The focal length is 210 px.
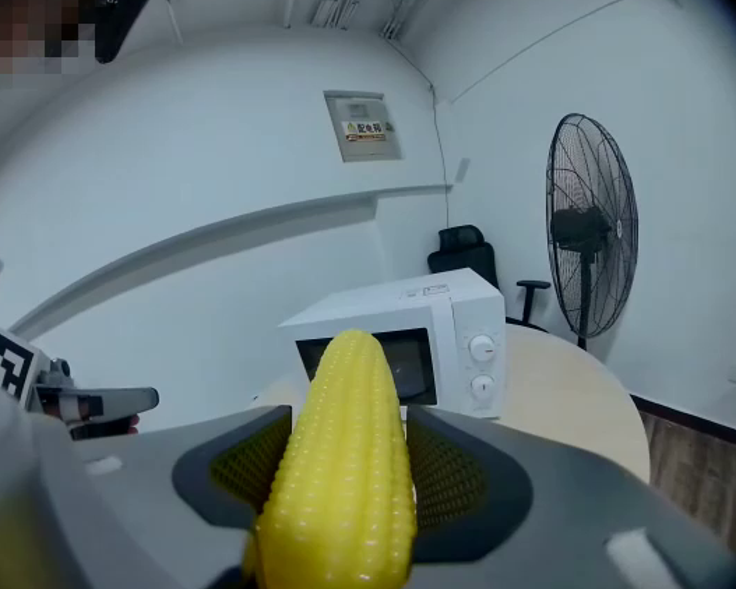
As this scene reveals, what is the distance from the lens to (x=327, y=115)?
1.098m

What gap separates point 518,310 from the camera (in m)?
1.356

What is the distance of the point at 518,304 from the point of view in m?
1.350

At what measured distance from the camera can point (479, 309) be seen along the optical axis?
0.992 ft

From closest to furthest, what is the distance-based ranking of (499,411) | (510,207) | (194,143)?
(499,411) → (194,143) → (510,207)

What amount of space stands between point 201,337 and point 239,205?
2.630ft

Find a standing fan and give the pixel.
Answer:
[590, 222]

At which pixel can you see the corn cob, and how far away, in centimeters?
[335,487], 5.6 centimeters

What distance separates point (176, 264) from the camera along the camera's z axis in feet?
3.119

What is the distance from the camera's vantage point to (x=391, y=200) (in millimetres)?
1373

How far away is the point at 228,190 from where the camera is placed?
920mm

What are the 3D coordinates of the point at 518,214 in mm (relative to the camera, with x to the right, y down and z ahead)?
(988, -528, 1193)

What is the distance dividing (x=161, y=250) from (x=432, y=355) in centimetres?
147.2

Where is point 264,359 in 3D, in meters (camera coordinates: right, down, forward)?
(-0.649, 0.409, 1.197)

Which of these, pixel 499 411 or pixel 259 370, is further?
pixel 259 370

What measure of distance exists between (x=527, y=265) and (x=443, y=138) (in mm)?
1134

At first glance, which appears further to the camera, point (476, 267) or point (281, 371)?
point (476, 267)

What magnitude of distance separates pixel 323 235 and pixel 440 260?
802 millimetres

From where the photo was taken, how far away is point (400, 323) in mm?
345
